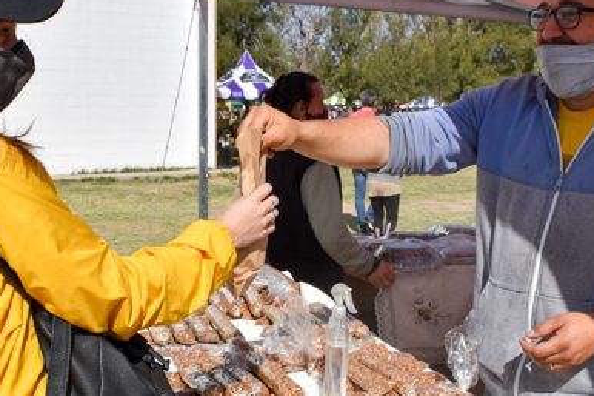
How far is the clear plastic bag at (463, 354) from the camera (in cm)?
275.6
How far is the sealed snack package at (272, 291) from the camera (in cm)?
371.4
